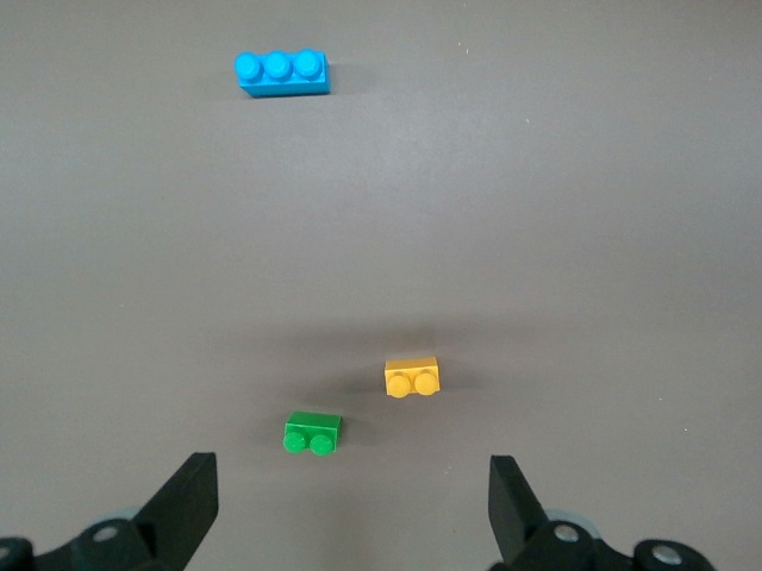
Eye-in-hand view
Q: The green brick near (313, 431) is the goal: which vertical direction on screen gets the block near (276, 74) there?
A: down
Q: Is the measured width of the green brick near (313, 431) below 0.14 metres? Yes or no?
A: Yes.
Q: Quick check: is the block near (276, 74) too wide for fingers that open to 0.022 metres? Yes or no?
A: Yes.
